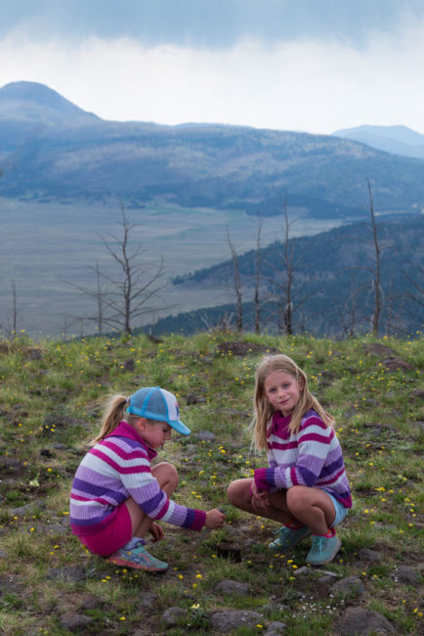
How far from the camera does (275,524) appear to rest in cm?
464

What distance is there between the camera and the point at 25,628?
3152 mm

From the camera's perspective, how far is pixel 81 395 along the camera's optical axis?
8070 millimetres

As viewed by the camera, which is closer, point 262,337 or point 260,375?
point 260,375

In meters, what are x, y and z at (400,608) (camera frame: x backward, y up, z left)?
(-3.41, -1.61, -1.04)

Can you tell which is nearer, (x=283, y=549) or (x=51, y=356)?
(x=283, y=549)

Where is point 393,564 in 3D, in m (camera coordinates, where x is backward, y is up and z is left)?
(-3.96, -1.58, -1.16)

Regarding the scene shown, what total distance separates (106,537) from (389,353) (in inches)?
257

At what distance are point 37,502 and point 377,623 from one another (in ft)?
9.68

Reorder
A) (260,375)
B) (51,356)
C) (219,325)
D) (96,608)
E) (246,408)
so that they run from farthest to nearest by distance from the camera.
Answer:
(219,325) > (51,356) > (246,408) > (260,375) > (96,608)

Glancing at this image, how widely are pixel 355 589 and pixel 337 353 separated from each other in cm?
614

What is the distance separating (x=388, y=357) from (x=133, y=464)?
635cm

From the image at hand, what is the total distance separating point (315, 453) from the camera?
3752mm

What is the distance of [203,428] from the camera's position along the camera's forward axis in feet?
22.6

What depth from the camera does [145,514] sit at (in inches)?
149

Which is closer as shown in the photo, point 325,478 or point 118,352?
point 325,478

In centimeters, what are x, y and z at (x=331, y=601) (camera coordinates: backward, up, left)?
(-346, -159, -67)

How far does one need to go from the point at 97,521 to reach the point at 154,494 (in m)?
0.37

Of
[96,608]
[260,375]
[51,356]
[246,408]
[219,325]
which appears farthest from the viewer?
[219,325]

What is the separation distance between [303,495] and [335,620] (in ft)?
2.30

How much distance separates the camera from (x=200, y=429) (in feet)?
22.5

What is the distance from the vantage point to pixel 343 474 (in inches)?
157

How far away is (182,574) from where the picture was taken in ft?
12.6
